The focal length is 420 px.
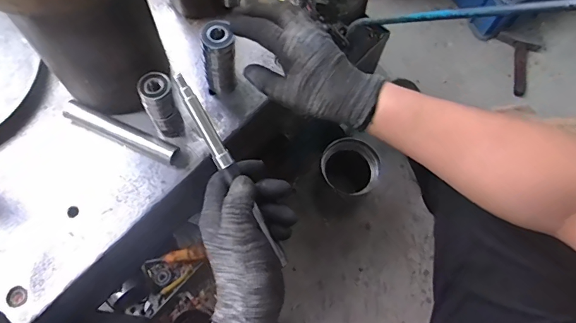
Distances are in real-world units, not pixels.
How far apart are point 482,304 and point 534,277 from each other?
7.1cm

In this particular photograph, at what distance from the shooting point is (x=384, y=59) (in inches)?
44.89

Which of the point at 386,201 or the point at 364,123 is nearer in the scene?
the point at 364,123

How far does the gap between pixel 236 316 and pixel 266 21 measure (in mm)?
289

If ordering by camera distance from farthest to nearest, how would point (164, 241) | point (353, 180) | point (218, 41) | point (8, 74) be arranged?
point (353, 180) → point (164, 241) → point (8, 74) → point (218, 41)

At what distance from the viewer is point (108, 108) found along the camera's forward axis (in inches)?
19.71

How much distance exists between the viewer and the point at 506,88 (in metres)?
1.131

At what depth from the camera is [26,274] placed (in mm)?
458

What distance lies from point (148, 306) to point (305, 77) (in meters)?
0.634

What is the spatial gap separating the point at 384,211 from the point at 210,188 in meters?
0.648

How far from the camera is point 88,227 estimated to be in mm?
480

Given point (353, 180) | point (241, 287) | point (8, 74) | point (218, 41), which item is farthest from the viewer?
point (353, 180)

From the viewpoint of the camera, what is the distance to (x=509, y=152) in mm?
409

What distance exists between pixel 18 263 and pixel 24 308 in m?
0.050

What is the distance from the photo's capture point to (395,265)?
3.074 feet

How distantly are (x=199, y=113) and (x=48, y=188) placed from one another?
24.6 cm

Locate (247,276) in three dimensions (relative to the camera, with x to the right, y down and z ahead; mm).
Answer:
(-33, 96, 350)

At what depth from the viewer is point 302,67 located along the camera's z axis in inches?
17.03

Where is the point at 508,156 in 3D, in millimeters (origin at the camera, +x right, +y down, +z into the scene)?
(216, -5, 411)

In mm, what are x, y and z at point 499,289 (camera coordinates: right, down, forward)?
(245, 149, 486)

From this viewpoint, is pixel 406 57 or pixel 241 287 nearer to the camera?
pixel 241 287

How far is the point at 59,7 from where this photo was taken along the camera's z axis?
1.163 feet
